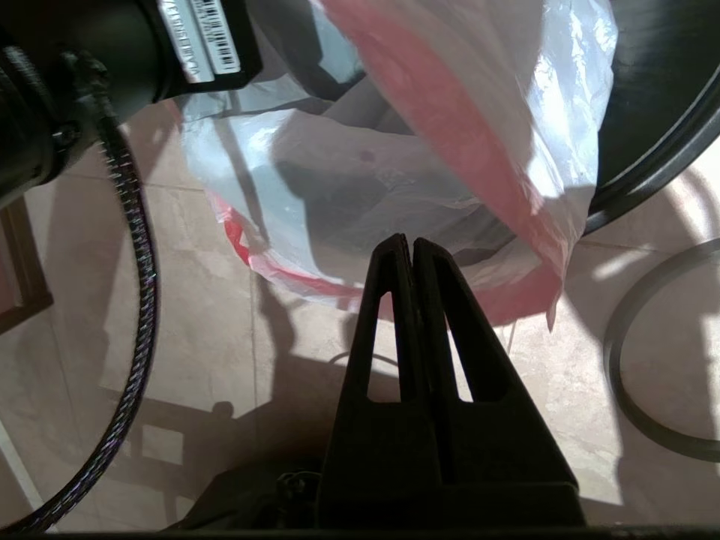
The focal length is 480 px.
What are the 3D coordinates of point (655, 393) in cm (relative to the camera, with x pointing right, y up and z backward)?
(32.0, -13.3, -51.1)

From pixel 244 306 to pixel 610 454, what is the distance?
0.470 m

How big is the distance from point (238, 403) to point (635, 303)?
50.6cm

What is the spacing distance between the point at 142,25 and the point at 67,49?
0.029 m

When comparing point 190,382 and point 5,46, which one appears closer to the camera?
point 5,46

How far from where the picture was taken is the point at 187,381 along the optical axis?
26.64 inches

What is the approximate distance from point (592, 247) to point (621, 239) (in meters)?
0.026

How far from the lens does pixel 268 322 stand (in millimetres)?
601

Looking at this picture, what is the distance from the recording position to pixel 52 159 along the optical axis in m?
0.154

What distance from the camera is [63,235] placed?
2.073ft

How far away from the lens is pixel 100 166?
580 mm

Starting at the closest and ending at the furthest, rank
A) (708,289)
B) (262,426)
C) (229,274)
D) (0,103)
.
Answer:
(0,103) → (708,289) → (229,274) → (262,426)

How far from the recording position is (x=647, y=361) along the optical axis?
500 millimetres

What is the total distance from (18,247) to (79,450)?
0.369 metres

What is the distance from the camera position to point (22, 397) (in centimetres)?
78.3

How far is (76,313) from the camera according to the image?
68.0 cm

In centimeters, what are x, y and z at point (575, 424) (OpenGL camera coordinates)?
(24.9, -17.8, -55.0)

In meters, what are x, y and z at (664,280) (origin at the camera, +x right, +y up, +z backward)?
(0.298, -0.011, -0.463)

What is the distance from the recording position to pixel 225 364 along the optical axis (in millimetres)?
647

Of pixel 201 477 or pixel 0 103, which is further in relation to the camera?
pixel 201 477

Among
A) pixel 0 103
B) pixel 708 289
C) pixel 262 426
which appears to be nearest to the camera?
pixel 0 103

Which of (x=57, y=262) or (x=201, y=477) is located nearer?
(x=57, y=262)

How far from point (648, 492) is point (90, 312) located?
750mm
